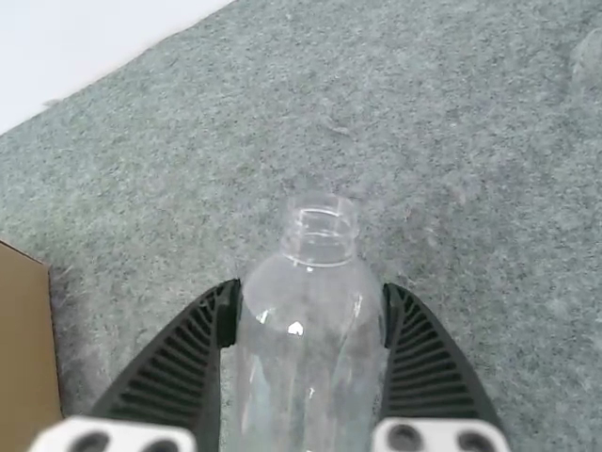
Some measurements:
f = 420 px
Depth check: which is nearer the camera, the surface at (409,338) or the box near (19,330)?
I'd say the surface at (409,338).
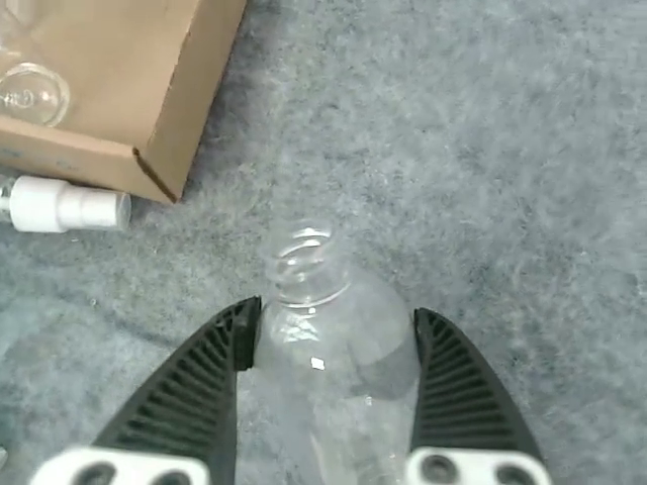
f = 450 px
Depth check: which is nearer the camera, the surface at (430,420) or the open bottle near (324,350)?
I'd say the surface at (430,420).
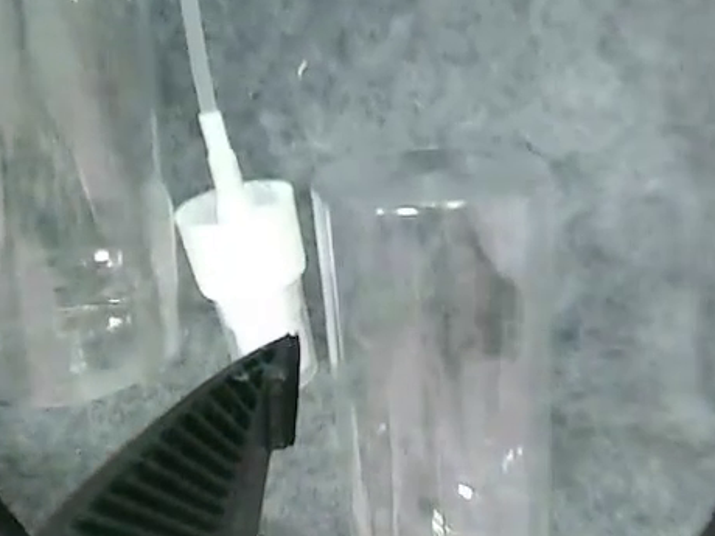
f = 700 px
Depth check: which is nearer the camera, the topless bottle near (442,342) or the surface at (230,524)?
I'd say the surface at (230,524).
